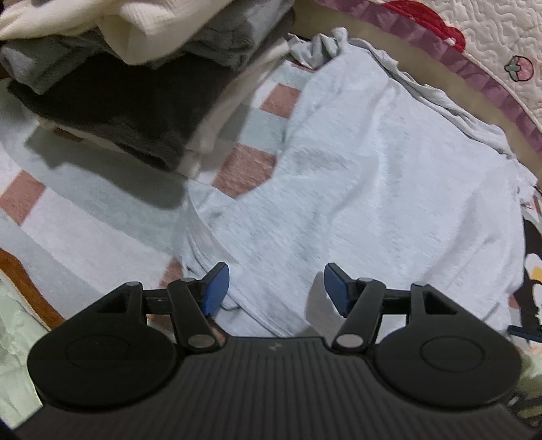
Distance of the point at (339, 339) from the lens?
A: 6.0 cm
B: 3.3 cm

A

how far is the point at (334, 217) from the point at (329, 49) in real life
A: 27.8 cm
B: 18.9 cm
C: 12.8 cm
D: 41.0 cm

A

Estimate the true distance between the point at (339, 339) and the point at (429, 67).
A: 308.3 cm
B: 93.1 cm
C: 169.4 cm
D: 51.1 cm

D

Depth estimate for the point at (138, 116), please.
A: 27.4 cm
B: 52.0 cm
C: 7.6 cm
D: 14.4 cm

D

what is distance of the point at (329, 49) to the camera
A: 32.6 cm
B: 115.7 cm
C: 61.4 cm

A

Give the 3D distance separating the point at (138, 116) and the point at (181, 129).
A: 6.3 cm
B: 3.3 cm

B

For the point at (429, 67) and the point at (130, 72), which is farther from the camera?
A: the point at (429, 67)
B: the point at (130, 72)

A

